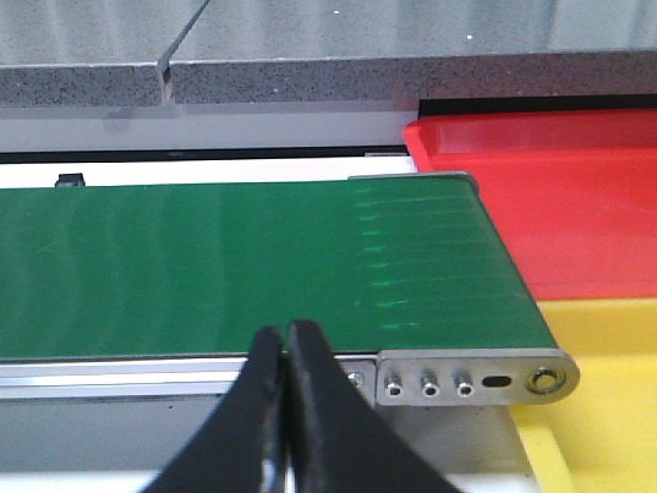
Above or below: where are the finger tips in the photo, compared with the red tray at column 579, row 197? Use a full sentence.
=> The finger tips appear below the red tray at column 579, row 197 in the photo.
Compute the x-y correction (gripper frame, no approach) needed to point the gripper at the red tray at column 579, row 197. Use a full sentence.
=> To center the red tray at column 579, row 197 on the tool axis, the gripper moves 9.1 in to the right and 3.6 in down.
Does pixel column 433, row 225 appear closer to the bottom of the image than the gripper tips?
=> No.
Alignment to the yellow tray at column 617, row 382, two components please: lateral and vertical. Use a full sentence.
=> To aim the arm at the yellow tray at column 617, row 382, jog it 6.8 in to the right and 5.0 in down.
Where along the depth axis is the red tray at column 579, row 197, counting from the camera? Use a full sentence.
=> The depth at the red tray at column 579, row 197 is 18.9 in.
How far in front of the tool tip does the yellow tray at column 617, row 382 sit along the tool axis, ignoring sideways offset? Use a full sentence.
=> For the fingertips to be even with the yellow tray at column 617, row 382, the arm must advance 6.7 in.
